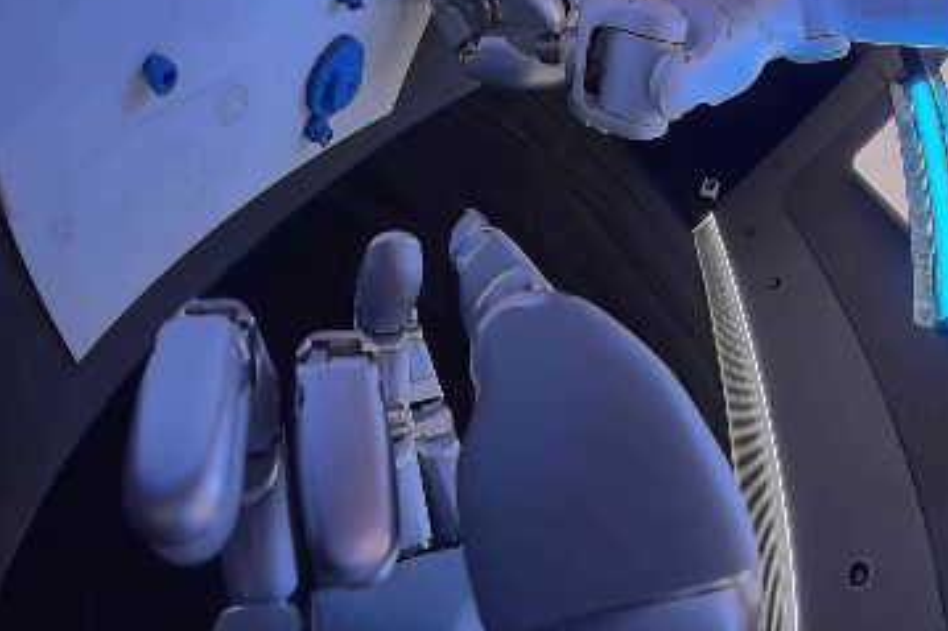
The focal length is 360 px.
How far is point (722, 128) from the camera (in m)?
2.256
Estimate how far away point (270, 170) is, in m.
0.248
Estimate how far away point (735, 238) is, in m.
2.176
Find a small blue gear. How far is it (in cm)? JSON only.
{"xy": [336, 75], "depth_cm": 23.0}
